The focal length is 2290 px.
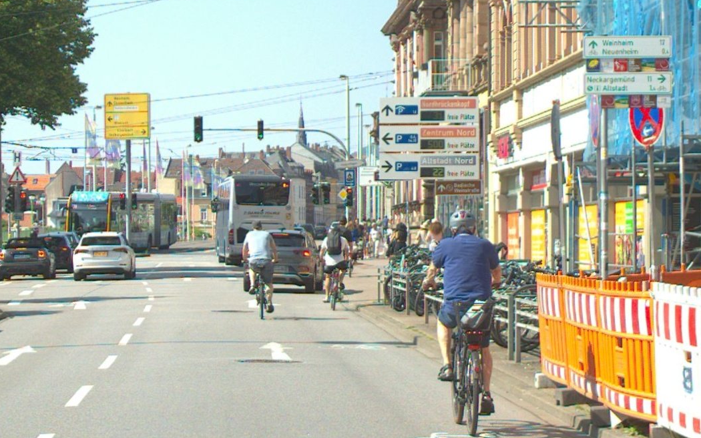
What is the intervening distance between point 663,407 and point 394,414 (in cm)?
418

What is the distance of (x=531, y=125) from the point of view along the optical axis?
197 feet

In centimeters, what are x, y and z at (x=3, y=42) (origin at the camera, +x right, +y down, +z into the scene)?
(-1066, -540, 6992)

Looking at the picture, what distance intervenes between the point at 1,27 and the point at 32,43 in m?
2.22

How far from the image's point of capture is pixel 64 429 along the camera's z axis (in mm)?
18261

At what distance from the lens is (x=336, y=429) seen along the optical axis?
18.4m

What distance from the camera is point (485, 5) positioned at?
73919 millimetres

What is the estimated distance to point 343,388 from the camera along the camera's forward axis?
77.9 ft

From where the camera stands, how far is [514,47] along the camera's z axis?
64.1 metres

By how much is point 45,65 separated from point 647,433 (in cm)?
5675

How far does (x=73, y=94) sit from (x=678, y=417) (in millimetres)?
57328

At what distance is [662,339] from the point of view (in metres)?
16.2

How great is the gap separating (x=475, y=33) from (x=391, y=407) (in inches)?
2193

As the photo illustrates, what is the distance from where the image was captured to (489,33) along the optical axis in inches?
2833

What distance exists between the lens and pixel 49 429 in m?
18.3

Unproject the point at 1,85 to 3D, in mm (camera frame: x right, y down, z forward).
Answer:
(-10931, -4144, 71265)

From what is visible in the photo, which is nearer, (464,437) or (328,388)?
(464,437)

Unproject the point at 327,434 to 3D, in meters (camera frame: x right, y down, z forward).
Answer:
(-0.18, 1.69, 18.01)

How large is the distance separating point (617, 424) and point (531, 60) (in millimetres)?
44065
